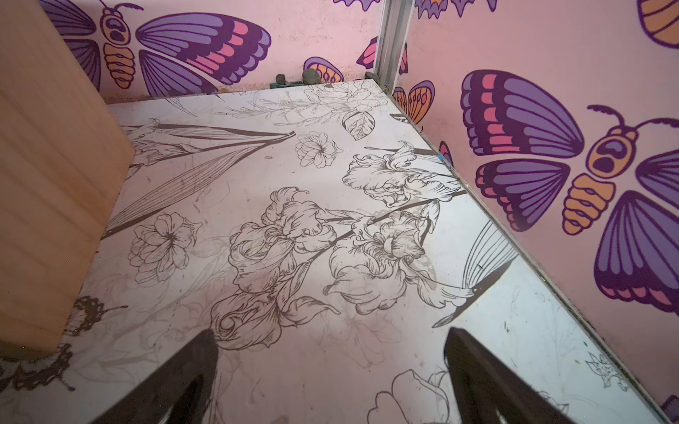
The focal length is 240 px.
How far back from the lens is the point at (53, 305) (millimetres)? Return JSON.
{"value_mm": 155}
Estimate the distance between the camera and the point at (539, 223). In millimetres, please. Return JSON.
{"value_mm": 245}
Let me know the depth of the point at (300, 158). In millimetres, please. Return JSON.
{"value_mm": 277}
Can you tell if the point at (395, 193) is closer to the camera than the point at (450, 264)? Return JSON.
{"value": false}
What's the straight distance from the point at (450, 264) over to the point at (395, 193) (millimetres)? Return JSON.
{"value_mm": 82}
